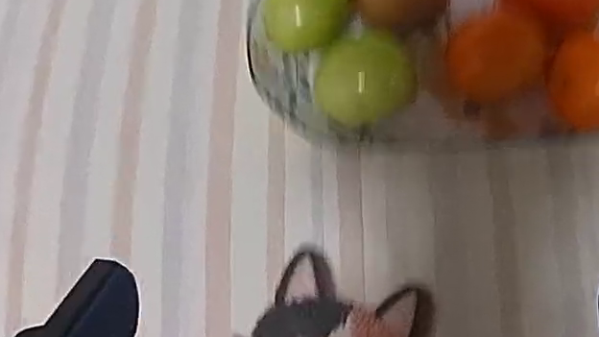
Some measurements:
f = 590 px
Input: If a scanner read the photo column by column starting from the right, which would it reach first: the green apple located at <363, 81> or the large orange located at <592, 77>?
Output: the large orange
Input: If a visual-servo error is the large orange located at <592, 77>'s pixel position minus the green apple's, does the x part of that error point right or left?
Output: right
